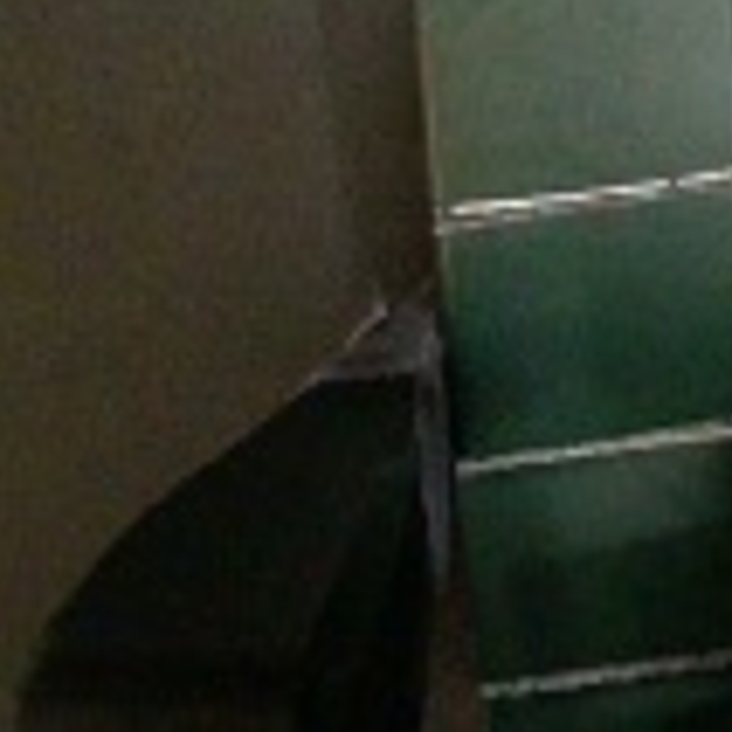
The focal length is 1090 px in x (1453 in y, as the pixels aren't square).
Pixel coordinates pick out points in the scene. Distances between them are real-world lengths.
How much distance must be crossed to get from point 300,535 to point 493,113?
48 mm

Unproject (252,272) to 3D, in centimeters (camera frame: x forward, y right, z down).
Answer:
(16.7, -1.7, -1.1)

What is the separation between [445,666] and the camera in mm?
174

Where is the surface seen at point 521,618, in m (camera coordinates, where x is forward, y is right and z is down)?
(0.131, 0.019, 0.022)

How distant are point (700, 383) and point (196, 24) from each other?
84 mm

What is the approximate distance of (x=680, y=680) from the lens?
130 millimetres

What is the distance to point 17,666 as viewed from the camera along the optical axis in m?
0.182

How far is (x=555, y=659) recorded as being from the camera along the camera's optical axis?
131 mm

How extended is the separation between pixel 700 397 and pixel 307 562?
0.057 metres

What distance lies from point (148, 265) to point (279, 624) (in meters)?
0.096

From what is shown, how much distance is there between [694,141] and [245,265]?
0.242 ft

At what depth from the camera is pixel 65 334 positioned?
172mm

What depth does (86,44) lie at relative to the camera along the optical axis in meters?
0.164

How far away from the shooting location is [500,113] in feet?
0.396

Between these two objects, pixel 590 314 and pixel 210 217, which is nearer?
pixel 590 314

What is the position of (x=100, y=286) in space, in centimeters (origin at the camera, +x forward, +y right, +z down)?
(17.0, -3.9, -0.9)

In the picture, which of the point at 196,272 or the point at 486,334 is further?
the point at 196,272

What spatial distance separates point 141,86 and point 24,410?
41 millimetres

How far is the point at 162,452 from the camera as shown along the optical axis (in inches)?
6.84

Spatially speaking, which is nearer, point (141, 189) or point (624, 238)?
point (624, 238)

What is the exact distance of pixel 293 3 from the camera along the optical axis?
160 millimetres
